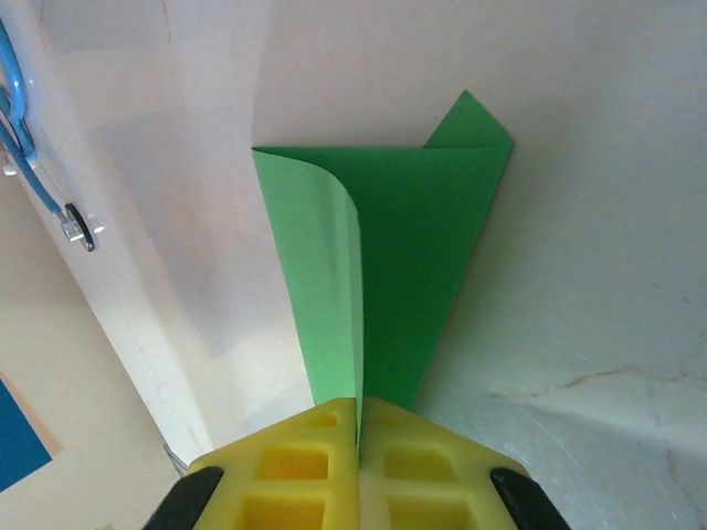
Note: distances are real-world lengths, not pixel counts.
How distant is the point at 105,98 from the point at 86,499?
0.630 m

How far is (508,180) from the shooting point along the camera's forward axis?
0.078m

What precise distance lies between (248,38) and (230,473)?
103mm

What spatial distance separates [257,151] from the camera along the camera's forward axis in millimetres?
128

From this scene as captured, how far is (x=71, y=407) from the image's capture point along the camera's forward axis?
60.1 cm

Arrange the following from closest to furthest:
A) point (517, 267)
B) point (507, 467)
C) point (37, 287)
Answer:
1. point (507, 467)
2. point (517, 267)
3. point (37, 287)

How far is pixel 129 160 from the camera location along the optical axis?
0.220 meters

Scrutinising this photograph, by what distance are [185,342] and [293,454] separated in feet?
0.828

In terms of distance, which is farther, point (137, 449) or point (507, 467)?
point (137, 449)

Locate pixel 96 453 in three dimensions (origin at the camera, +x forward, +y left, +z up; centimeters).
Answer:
(61.8, 36.6, -27.1)

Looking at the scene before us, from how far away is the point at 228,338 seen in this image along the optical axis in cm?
22.9

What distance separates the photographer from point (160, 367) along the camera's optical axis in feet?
1.354

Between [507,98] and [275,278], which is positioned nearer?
[507,98]

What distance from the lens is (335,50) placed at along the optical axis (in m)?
0.094

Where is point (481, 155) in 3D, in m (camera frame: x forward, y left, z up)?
(0.077, -0.023, 0.019)

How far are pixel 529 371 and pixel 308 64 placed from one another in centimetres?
8.6

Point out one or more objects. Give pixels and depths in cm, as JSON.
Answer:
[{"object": "stethoscope", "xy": [77, 228], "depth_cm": 37.6}]

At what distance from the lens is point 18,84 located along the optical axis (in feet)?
1.010
